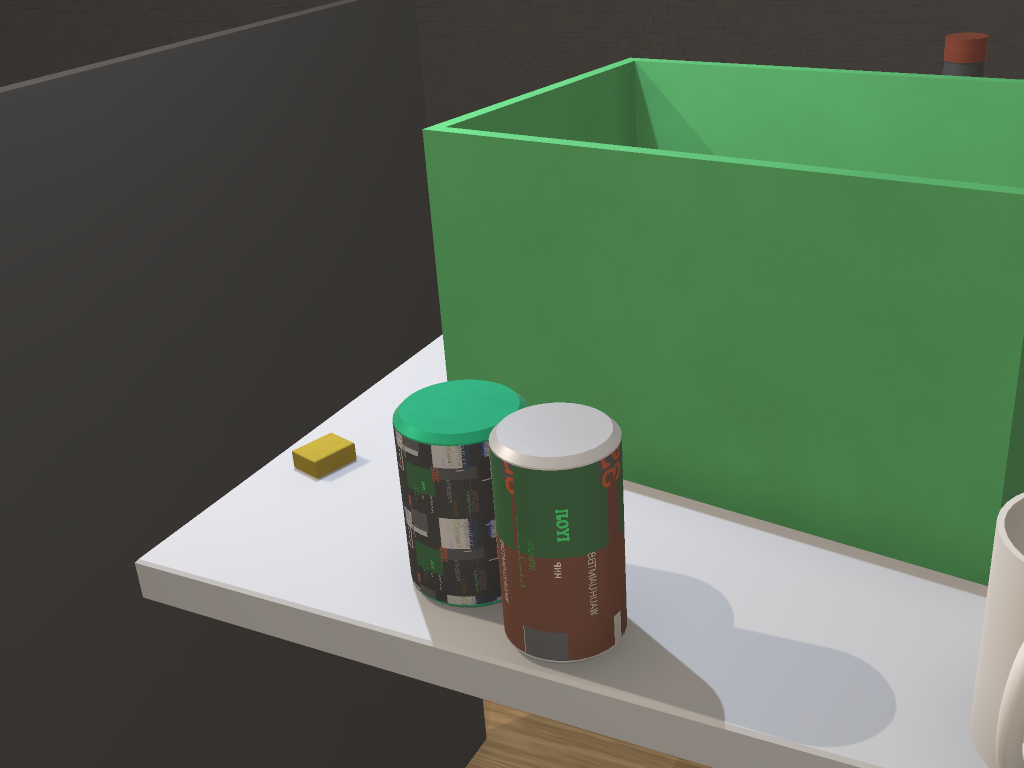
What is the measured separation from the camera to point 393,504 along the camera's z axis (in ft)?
2.482

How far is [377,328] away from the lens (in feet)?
4.560

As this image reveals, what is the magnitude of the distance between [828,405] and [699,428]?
3.48 inches

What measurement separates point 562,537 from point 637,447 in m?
0.197

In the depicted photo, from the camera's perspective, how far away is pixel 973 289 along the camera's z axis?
0.578 m

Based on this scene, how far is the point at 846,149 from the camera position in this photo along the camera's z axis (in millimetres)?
849

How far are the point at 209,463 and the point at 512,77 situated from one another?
10.696ft

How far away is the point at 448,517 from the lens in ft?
2.036

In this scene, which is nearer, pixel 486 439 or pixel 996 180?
pixel 486 439

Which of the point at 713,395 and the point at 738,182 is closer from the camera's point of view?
the point at 738,182

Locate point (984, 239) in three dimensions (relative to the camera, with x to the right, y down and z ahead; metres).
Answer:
(0.230, -0.070, 0.565)

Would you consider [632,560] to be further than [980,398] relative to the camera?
Yes

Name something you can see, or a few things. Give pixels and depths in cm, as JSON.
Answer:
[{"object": "can", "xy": [560, 530], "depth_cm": 56.1}]

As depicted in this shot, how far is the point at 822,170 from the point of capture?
60.5cm

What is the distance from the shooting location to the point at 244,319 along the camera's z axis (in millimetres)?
1171

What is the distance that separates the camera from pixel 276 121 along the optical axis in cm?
117.1

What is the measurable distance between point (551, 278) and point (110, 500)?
0.521m

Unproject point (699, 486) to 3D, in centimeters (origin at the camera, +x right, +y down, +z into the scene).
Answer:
(11.8, 6.4, 73.0)
